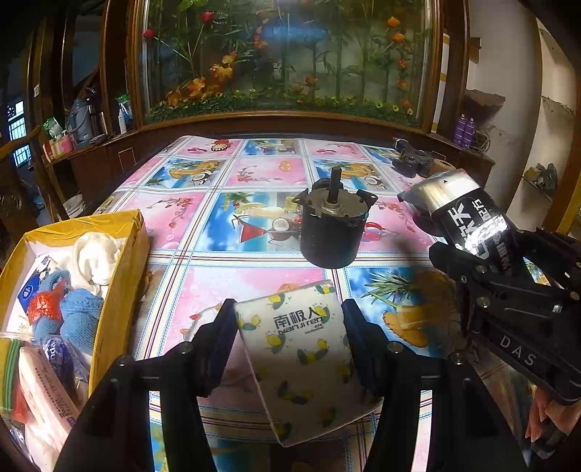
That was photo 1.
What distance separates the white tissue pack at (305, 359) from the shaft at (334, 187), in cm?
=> 13 centimetres.
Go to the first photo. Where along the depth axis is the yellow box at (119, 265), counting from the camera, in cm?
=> 14 centimetres.
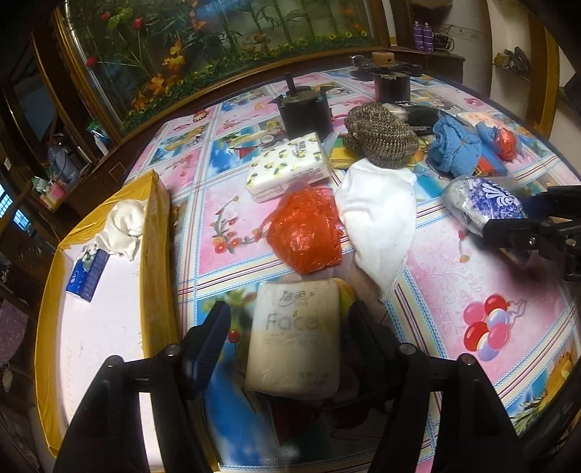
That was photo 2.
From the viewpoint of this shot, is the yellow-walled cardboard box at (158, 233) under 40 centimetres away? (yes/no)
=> Yes.
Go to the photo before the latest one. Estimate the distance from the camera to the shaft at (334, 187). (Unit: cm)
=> 17 centimetres.
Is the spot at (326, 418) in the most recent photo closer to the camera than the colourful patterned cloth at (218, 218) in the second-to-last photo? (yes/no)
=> Yes.
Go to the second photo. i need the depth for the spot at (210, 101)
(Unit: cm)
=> 102 centimetres.
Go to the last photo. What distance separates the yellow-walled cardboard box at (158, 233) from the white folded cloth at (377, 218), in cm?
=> 18 centimetres.
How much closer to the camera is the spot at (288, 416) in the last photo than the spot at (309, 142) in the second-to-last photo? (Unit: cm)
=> 43 centimetres.
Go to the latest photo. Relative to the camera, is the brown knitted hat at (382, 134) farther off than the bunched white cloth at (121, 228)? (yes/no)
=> No.
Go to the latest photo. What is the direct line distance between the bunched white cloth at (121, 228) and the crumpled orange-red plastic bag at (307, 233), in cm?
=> 22 centimetres.
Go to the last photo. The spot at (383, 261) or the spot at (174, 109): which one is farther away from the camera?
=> The spot at (174, 109).
